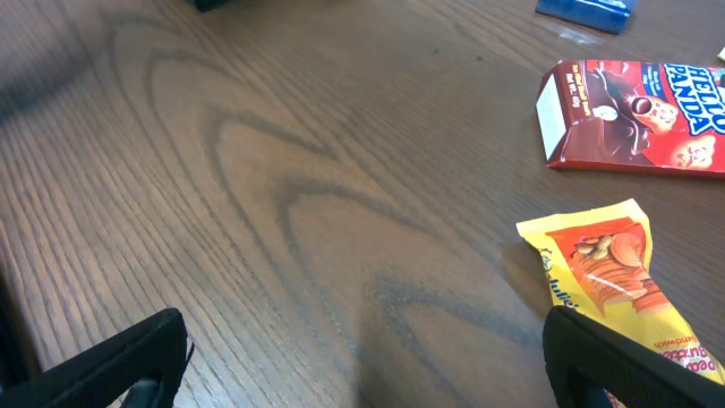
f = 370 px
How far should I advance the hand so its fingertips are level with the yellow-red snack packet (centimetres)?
Around 8.9 centimeters forward.
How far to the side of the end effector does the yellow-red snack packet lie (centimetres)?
Maybe 11.9 centimeters to the right.
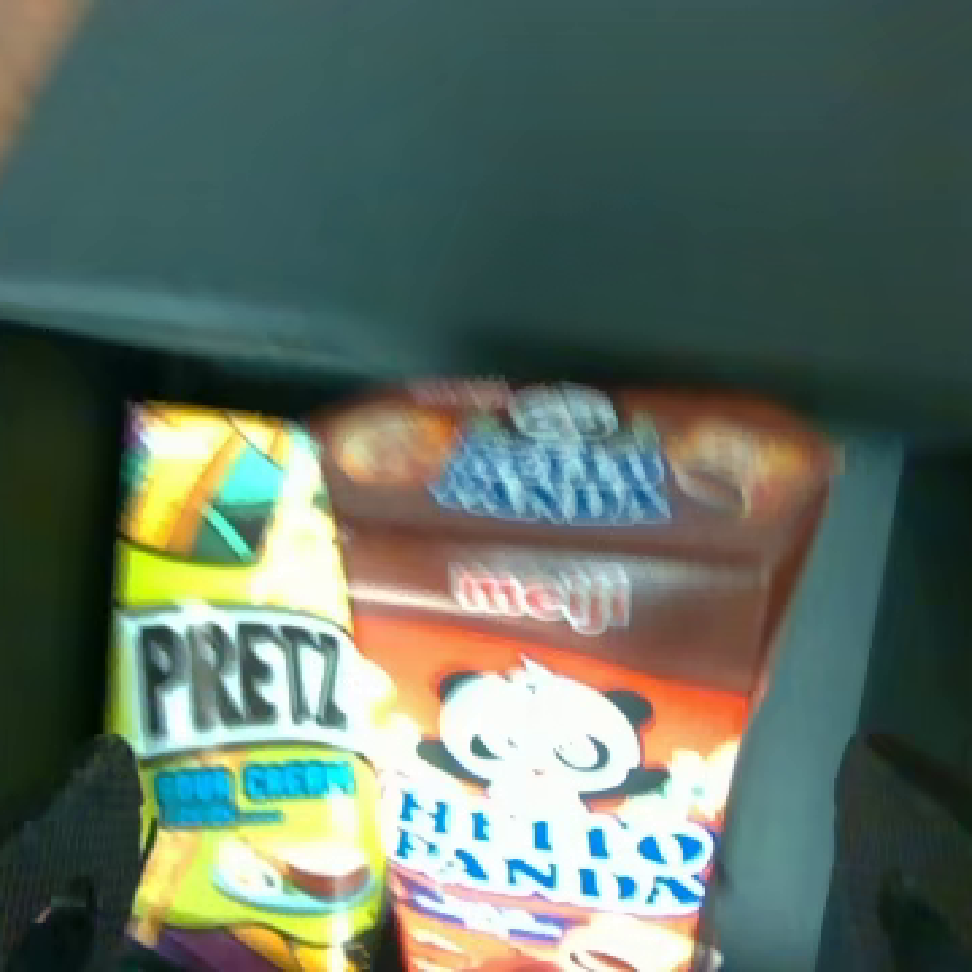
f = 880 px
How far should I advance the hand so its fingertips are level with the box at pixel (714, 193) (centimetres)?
Around 8.9 centimeters forward.
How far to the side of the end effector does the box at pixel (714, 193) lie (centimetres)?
Maybe 4.1 centimeters to the right.
